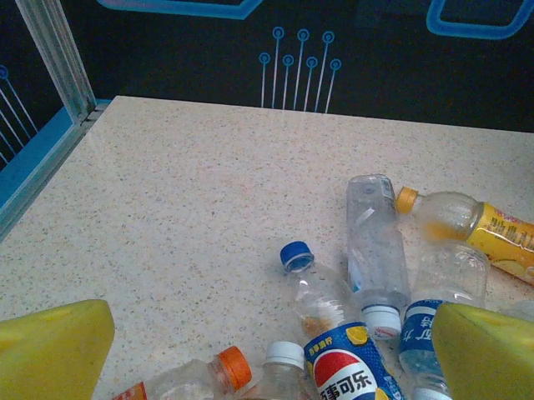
From the camera's view, which side of the orange-capped bottle located at (196, 379) should you push, right or left, to slide it away from the blue-capped Pepsi bottle located at (346, 351)?

right

If a cursor that belongs on the blue-capped Pepsi bottle located at (346, 351) sat on the orange-capped bottle located at (196, 379) instead, which way would it be off, right or left?

left

